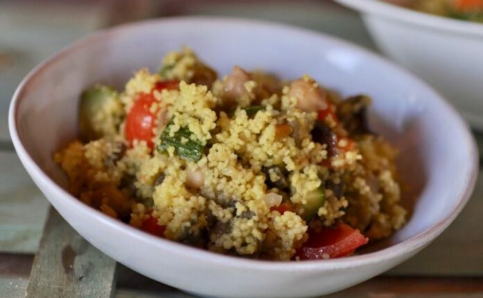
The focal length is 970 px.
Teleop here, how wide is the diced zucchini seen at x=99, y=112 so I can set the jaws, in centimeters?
1.7 centimeters
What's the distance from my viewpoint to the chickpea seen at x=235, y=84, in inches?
13.8 inches
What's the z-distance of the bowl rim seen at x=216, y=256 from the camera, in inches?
11.3 inches
